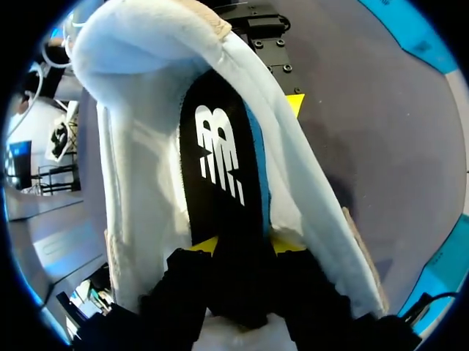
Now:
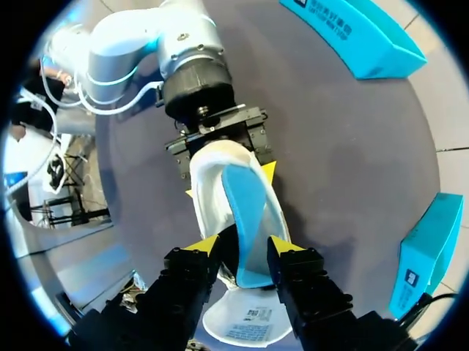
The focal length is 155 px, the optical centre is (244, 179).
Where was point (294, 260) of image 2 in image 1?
on the gripper
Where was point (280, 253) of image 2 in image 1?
on the gripper
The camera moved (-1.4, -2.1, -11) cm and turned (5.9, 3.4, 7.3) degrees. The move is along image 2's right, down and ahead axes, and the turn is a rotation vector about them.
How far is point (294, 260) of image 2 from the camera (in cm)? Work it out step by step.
Match in image 1: it moves with the camera, so can't triangulate
Depth ~ 8.1 cm
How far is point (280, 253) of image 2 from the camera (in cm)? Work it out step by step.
Match in image 1: it moves with the camera, so can't triangulate
Depth ~ 8.9 cm
